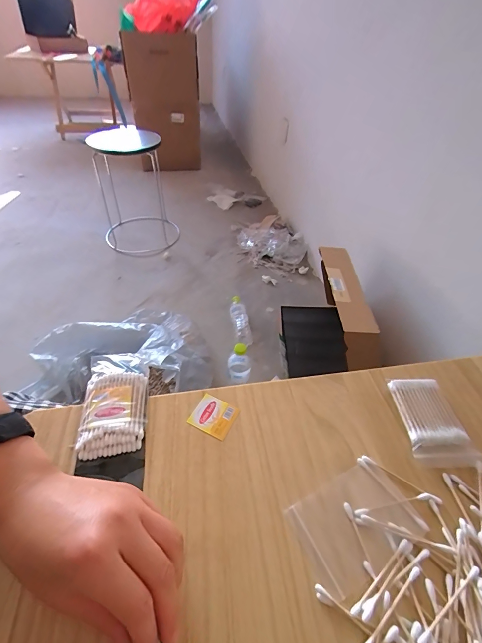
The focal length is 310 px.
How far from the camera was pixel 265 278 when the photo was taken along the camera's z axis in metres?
1.318

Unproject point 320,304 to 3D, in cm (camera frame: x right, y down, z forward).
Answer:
(28.3, -5.9, 110.6)

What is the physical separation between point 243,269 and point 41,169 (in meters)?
1.693

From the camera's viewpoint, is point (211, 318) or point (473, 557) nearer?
point (473, 557)

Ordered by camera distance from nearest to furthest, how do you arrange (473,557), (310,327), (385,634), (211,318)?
(385,634) < (473,557) < (310,327) < (211,318)

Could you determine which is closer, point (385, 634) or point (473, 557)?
point (385, 634)

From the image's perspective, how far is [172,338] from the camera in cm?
85.7

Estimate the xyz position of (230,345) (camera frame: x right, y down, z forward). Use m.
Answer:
(-0.034, 0.078, 1.033)

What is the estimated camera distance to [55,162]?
2.092 m

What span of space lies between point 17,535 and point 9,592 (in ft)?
0.243

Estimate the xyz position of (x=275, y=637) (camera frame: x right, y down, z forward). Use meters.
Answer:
(0.024, 0.219, 0.216)

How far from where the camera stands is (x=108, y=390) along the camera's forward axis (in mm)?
334

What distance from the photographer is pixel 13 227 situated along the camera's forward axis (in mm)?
1609

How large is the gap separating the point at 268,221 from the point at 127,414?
147.3cm

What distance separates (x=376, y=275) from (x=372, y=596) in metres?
1.030

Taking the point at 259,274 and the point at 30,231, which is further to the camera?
the point at 30,231

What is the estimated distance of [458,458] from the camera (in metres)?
0.297

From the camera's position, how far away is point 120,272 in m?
1.403

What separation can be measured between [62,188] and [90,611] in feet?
7.566

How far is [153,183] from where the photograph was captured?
2.155 m

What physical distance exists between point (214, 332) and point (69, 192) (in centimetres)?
156.9

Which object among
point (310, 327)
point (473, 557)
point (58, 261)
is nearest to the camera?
point (473, 557)

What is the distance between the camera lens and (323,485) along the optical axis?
282 millimetres
